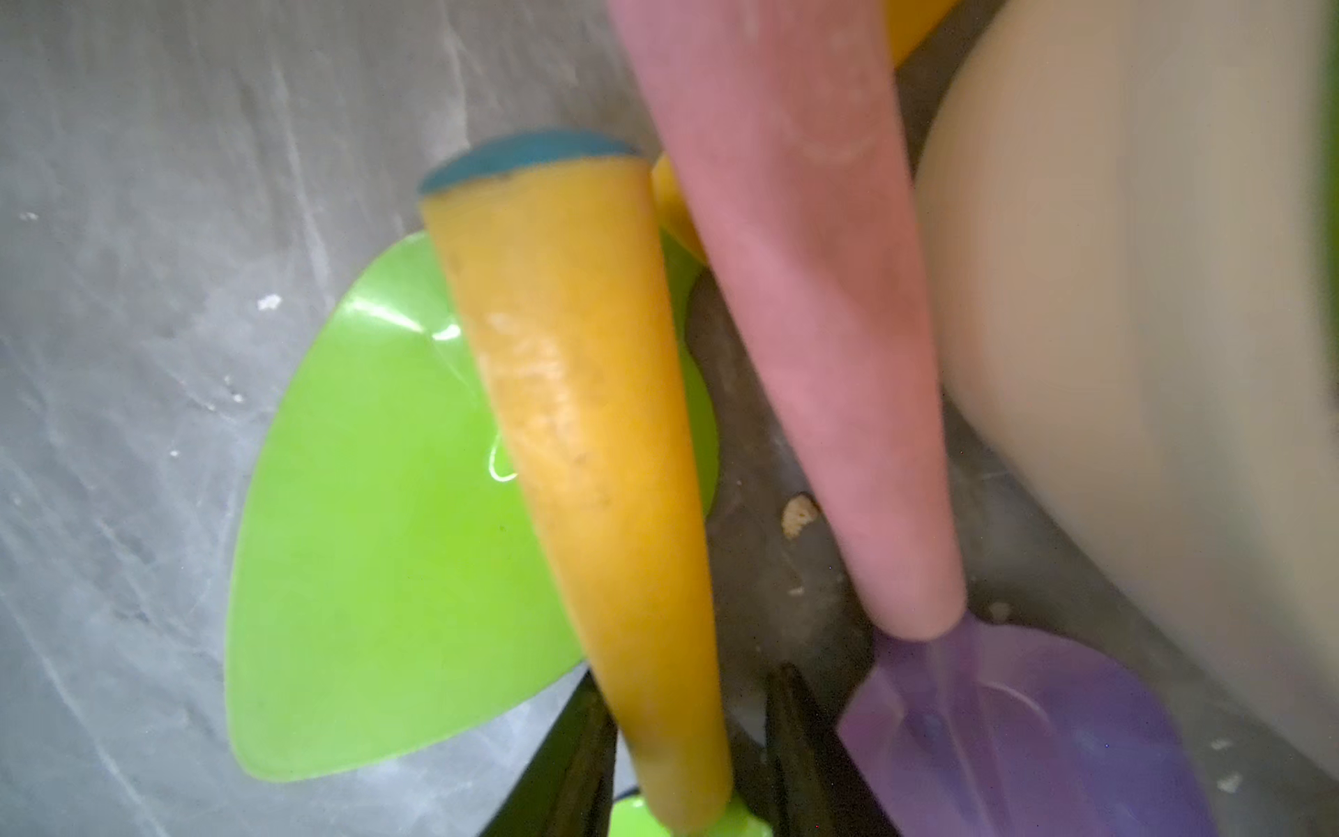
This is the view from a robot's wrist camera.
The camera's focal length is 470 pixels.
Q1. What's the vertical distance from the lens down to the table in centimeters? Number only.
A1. 8.9

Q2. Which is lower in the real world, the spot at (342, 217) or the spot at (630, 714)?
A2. spot at (342, 217)

